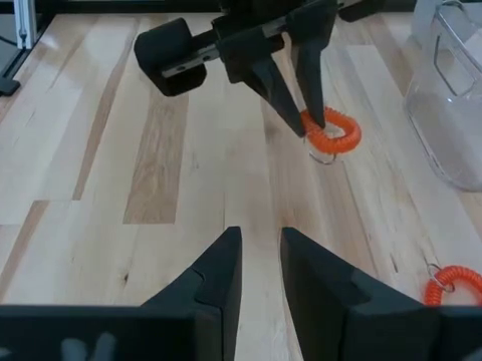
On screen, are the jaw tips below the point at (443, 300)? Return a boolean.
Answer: False.
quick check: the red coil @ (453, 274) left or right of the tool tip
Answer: Looks like right.
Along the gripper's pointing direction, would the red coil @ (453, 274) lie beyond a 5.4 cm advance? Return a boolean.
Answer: True
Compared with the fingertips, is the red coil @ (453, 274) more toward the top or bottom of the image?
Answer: The red coil @ (453, 274) is nearer the bottom of the image than the fingertips.
